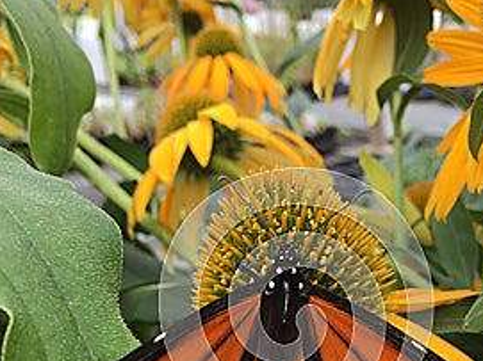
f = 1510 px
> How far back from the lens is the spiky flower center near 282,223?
27cm
